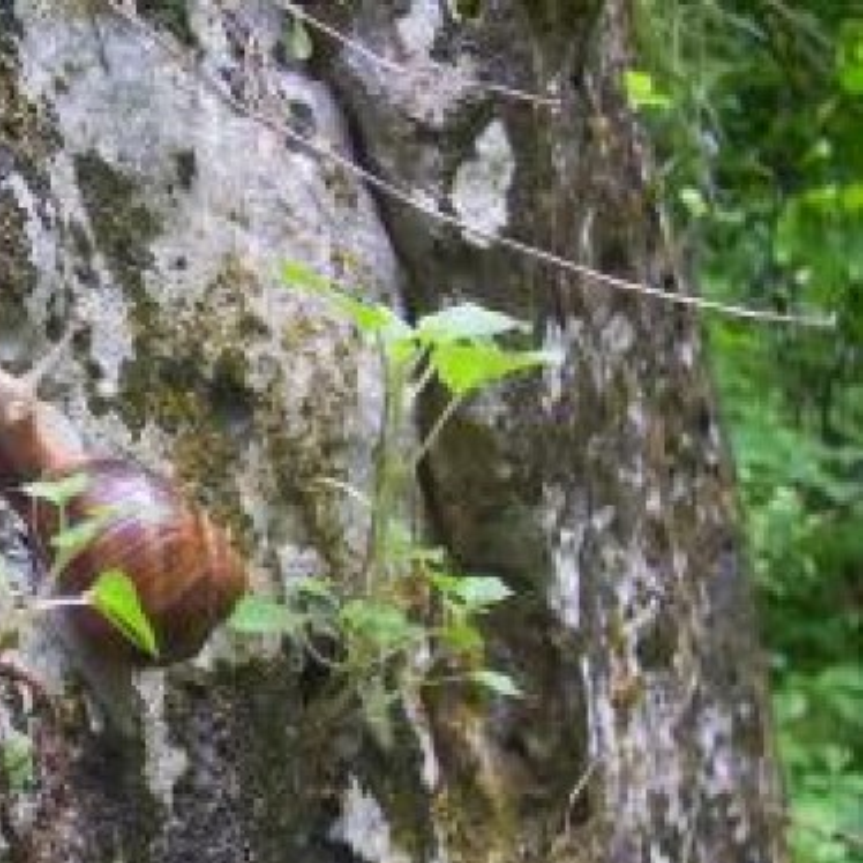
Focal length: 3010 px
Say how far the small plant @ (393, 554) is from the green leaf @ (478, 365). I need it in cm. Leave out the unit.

6.7

